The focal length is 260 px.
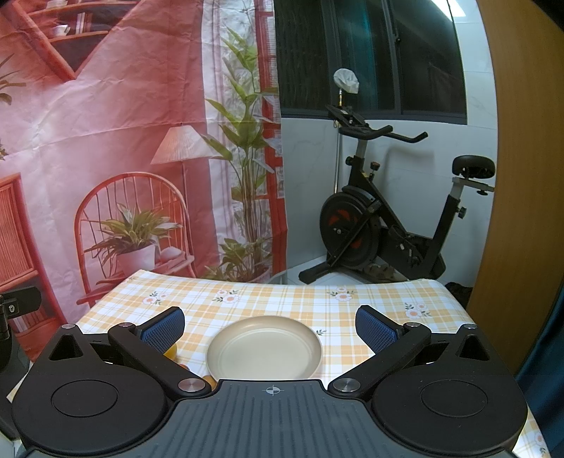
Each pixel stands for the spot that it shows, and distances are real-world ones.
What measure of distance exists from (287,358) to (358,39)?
85.28 inches

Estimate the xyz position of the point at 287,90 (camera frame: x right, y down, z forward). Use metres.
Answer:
(0.120, -1.071, 1.580)

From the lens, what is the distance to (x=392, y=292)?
589mm

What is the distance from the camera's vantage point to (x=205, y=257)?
1009mm

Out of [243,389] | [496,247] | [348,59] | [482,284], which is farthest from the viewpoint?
[348,59]

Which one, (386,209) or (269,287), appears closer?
(269,287)

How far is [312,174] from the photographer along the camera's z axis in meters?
1.682

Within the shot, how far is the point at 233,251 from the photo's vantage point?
1092 mm

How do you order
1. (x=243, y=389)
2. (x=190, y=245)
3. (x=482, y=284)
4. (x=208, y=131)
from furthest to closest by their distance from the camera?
(x=190, y=245), (x=208, y=131), (x=482, y=284), (x=243, y=389)

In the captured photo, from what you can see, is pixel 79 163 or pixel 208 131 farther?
pixel 208 131

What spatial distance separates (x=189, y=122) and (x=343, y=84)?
4.167 ft

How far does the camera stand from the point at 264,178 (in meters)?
1.111

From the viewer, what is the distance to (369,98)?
1.573 m

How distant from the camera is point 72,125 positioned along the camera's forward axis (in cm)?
53.4

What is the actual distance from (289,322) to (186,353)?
0.676ft

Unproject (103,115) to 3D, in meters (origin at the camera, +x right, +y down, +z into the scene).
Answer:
(-0.495, -0.388, 0.593)

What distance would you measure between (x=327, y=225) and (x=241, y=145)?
0.853 metres

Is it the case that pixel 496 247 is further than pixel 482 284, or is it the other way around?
pixel 482 284

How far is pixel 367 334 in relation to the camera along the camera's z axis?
0.114 meters

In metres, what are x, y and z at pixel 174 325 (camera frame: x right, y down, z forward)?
(-0.045, 0.038, 0.115)

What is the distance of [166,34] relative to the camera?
625 millimetres

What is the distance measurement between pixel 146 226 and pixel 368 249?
1.156 m

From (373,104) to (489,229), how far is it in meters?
1.356
